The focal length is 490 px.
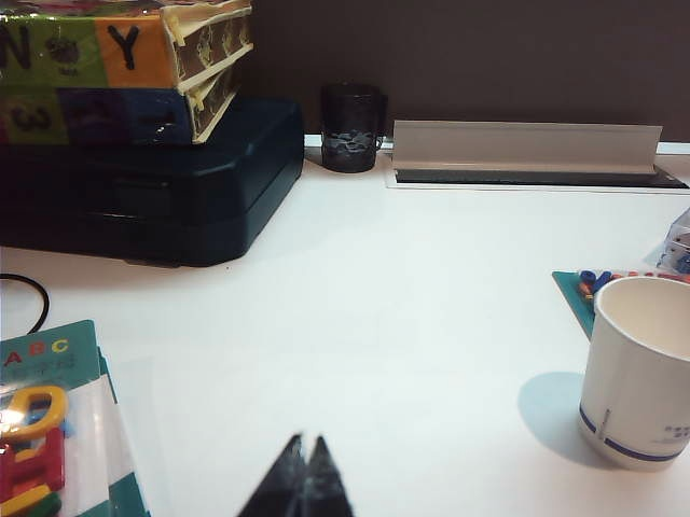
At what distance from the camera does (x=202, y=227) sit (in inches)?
16.26

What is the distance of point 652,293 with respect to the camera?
0.898ft

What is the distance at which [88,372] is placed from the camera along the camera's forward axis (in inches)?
10.90

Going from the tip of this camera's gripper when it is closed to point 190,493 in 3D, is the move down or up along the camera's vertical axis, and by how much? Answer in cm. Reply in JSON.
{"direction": "down", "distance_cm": 8.0}

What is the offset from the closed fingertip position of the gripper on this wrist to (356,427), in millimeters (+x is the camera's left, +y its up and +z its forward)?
(-10, -60, 191)

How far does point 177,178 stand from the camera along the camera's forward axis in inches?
15.41

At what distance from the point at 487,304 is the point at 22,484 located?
318mm

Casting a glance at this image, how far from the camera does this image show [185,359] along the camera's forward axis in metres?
0.33

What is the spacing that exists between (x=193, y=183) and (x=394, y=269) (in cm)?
18.5

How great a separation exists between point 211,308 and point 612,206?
0.46 meters

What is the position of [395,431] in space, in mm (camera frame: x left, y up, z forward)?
(-24, -99, 284)

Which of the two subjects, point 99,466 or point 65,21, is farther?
point 65,21

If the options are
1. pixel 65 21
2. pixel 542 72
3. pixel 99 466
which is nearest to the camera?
pixel 99 466

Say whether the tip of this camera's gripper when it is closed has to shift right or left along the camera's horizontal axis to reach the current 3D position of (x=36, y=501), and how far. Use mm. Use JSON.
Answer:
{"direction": "left", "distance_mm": 121}

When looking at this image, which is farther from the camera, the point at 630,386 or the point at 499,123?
the point at 499,123

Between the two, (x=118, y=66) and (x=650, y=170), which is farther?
(x=650, y=170)

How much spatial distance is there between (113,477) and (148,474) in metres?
0.03

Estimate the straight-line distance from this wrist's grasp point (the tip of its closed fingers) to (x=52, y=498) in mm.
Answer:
169

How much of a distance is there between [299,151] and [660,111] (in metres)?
0.51

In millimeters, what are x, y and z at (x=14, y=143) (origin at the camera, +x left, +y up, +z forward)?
(295, 101, 426)

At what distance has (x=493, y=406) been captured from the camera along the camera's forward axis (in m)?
0.30

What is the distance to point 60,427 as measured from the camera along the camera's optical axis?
235 millimetres

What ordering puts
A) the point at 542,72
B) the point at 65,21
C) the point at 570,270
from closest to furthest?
the point at 65,21 < the point at 570,270 < the point at 542,72

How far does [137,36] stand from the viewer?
367mm

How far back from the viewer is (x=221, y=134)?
18.52 inches

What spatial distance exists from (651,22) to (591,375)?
579 millimetres

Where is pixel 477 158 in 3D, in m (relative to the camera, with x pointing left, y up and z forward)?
(-0.174, 0.143, 0.693)
